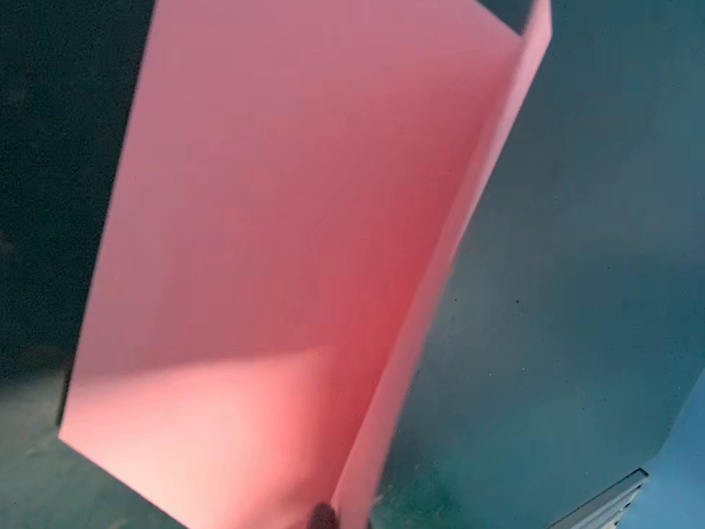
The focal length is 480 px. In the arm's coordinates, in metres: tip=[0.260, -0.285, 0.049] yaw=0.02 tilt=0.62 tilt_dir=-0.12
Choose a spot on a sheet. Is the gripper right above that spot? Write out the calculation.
Sheet: pixel (290, 181)
Where the gripper would land: (247, 375)
Error right in the image ≈ 0.015 m
Error up in the image ≈ 0.046 m
Image right, in the arm's axes = (cos(yaw), sin(yaw)) = (cos(0.02), sin(0.02)) = (1.000, 0.020)
Image up, in the arm's axes = (-sin(yaw), cos(yaw)) = (-0.020, 1.000)
Move = error right × image right + error up × image up = 0.015 × (1.000, 0.020) + 0.046 × (-0.020, 1.000) = (0.014, 0.046) m
Target = tip + move = (0.260, -0.285) + (0.014, 0.046) = (0.274, -0.239) m
Distance to move = √(0.014² + 0.046²) = 0.048 m
Lined up (within 0.02 m)? 0.048 ≥ 0.02, so no
